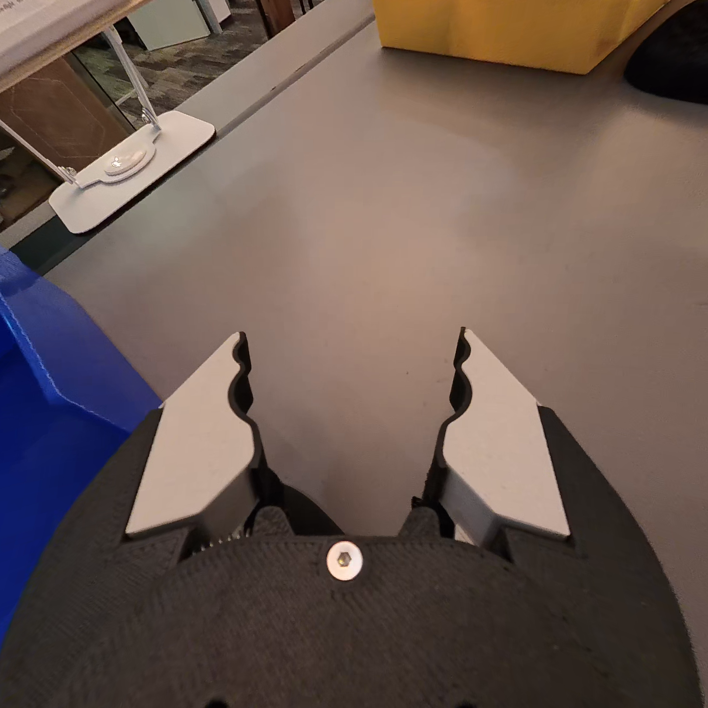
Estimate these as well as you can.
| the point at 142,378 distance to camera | 23 centimeters. |
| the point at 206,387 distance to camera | 9 centimeters. |
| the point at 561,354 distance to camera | 17 centimeters. |
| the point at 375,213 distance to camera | 25 centimeters. |
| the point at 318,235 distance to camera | 26 centimeters. |
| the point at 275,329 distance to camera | 22 centimeters. |
